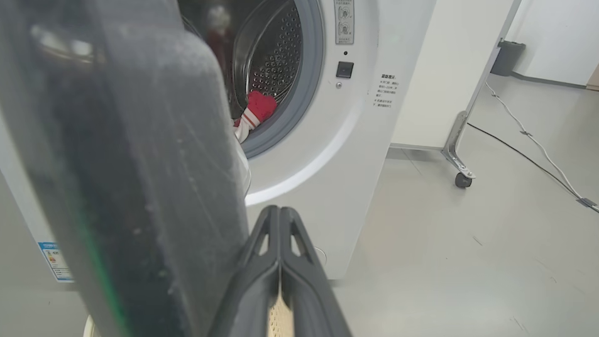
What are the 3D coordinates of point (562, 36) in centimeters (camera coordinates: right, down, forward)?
(236.5, -119.3, 284.9)

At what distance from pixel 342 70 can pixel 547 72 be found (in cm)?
354.3

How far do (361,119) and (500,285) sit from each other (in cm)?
63.3

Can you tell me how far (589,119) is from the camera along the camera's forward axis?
228.6 cm

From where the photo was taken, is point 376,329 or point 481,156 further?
point 481,156

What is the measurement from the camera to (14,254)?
61.5cm

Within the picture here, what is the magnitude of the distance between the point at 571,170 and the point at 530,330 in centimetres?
114.8

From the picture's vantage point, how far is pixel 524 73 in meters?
3.01

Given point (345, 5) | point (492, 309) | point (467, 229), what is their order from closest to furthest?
point (345, 5), point (492, 309), point (467, 229)

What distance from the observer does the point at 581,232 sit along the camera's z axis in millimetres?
1034

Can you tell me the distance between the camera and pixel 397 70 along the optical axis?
0.42 metres

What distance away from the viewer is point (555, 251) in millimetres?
922

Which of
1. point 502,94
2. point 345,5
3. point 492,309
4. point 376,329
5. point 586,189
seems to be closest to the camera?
point 345,5

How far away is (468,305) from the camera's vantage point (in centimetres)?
69.7

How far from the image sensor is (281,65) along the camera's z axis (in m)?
0.47

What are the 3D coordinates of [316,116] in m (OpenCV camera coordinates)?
(0.023, -0.076, 0.462)

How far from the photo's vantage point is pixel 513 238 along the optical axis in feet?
3.11

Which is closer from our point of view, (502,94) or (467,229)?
(467,229)

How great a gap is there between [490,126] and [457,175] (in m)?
0.85

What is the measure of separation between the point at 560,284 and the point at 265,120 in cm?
89.3

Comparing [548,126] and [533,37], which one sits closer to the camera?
[548,126]

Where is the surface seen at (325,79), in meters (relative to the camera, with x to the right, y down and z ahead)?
(0.035, -0.122, 0.435)

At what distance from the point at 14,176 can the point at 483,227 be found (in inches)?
45.43
